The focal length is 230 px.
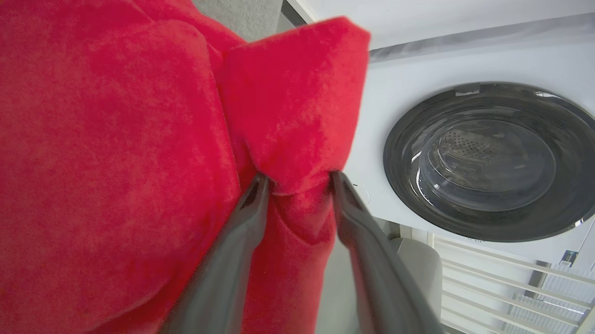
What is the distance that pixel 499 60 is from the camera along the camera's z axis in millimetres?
397

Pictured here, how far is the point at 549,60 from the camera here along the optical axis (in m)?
0.354

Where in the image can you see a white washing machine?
(465,153)

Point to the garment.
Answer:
(116, 163)

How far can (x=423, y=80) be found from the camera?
477mm
